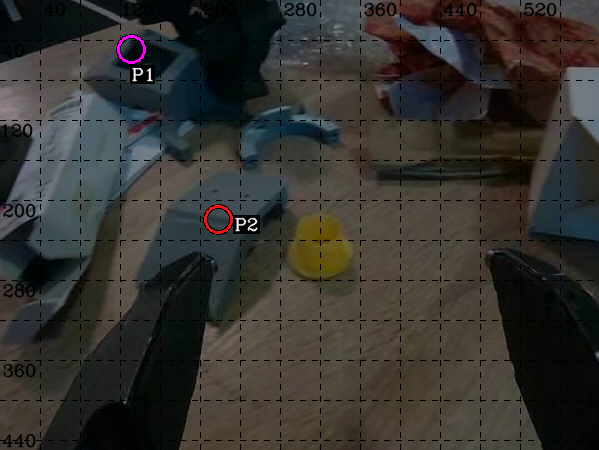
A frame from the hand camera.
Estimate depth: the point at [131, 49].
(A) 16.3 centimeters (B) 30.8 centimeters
(B) 30.8 centimeters
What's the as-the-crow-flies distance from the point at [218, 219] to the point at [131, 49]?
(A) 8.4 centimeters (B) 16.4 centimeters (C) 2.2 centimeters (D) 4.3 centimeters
(B) 16.4 centimeters
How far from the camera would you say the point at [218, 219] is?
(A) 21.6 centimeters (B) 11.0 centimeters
(A) 21.6 centimeters
